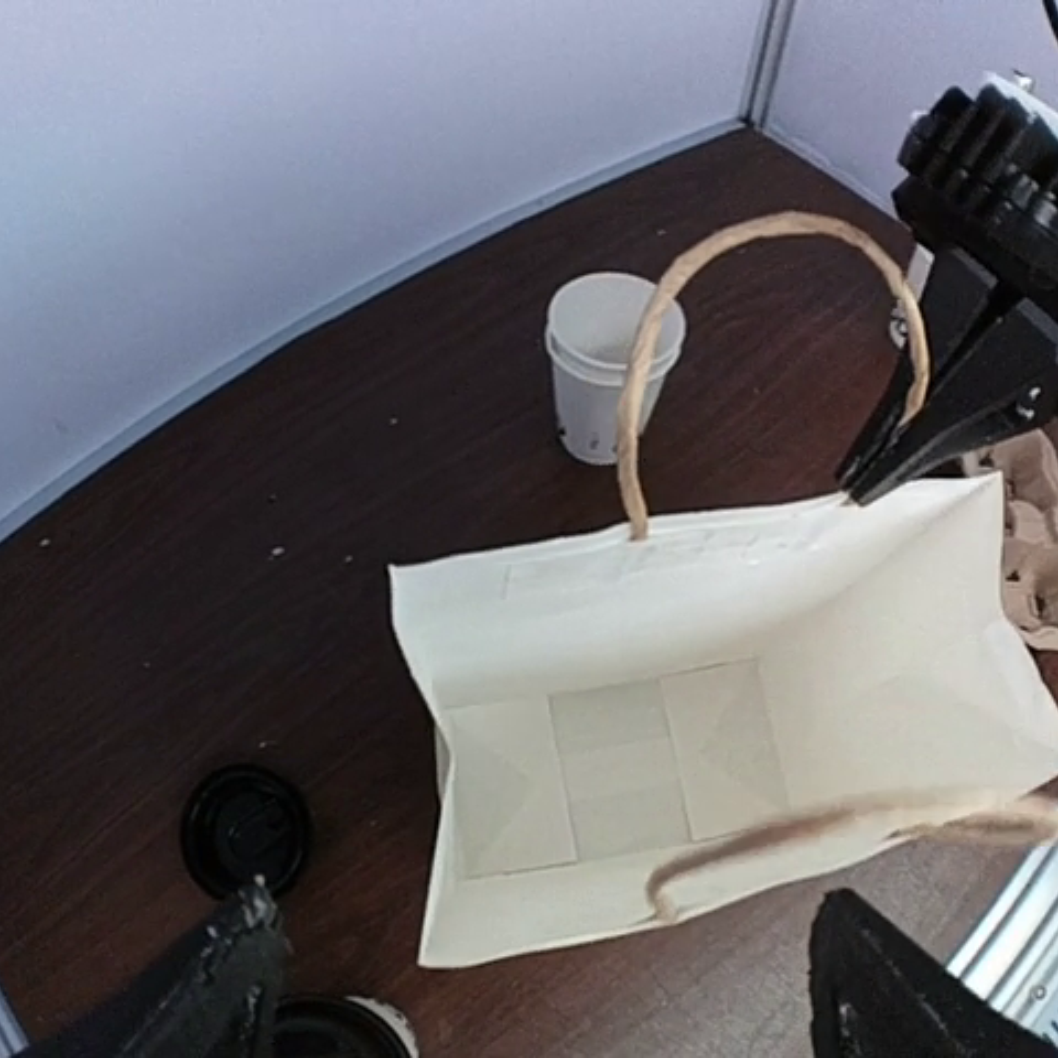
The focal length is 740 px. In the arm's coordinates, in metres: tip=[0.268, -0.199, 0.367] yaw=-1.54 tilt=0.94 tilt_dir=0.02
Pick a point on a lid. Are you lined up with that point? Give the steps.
Lid: pixel (243, 821)
Spot straight below the gripper: (539, 934)
Error right in the image ≈ -0.186 m
Error up in the image ≈ 0.060 m
Image right, in the arm's axes = (cos(yaw), sin(yaw)) = (cos(-1.54), sin(-1.54)) = (0.031, -1.000)
Image up, in the arm's axes = (-sin(yaw), cos(yaw)) = (1.000, 0.031)
Move = error right × image right + error up × image up = -0.186 × (0.031, -1.000) + 0.060 × (1.000, 0.031) = (0.054, 0.188) m
Goal = tip + move = (0.268, -0.199) + (0.054, 0.188) = (0.322, -0.011) m
Distance to move = √(0.054² + 0.188²) = 0.196 m
Lined up (within 0.02 m)? 0.196 ≥ 0.02, so no
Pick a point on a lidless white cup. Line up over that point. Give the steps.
Lidless white cup: pixel (596, 309)
Spot straight below the gripper: (539, 934)
Error right in the image ≈ 0.036 m
Error up in the image ≈ 0.376 m
Image right, in the arm's axes = (cos(yaw), sin(yaw)) = (cos(-1.54), sin(-1.54)) = (0.031, -1.000)
Image up, in the arm's axes = (-sin(yaw), cos(yaw)) = (1.000, 0.031)
Move = error right × image right + error up × image up = 0.036 × (0.031, -1.000) + 0.376 × (1.000, 0.031) = (0.377, -0.024) m
Goal = tip + move = (0.268, -0.199) + (0.377, -0.024) = (0.645, -0.223) m
Distance to move = √(0.377² + (-0.024)²) = 0.378 m
Lined up already (within 0.02 m)? 0.378 ≥ 0.02, so no
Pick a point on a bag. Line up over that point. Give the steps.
Bag: pixel (699, 710)
Spot straight below the gripper: (539, 934)
Error right in the image ≈ 0.101 m
Error up in the image ≈ 0.139 m
Image right, in the arm's axes = (cos(yaw), sin(yaw)) = (cos(-1.54), sin(-1.54)) = (0.031, -1.000)
Image up, in the arm's axes = (-sin(yaw), cos(yaw)) = (1.000, 0.031)
Move = error right × image right + error up × image up = 0.101 × (0.031, -1.000) + 0.139 × (1.000, 0.031) = (0.142, -0.097) m
Goal = tip + move = (0.268, -0.199) + (0.142, -0.097) = (0.410, -0.296) m
Distance to move = √(0.142² + (-0.097)²) = 0.172 m
Lined up already (within 0.02 m)? 0.172 ≥ 0.02, so no
